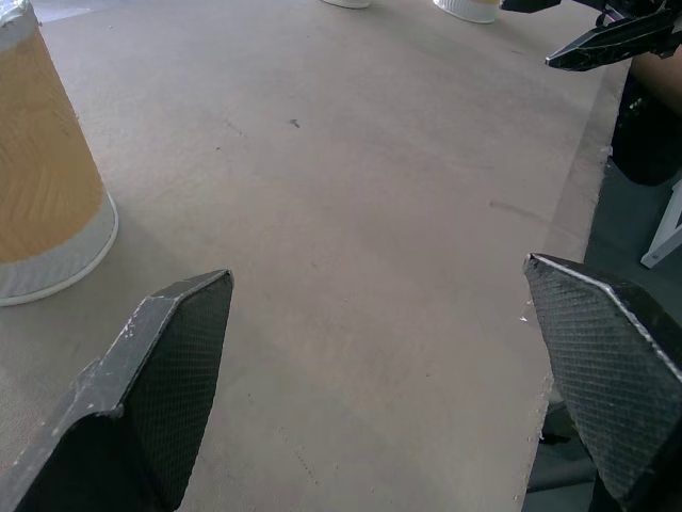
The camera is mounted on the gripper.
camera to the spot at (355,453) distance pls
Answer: 12.7cm
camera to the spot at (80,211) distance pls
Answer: 14.4cm
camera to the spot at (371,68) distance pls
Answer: 30.5cm
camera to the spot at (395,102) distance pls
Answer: 28.0cm
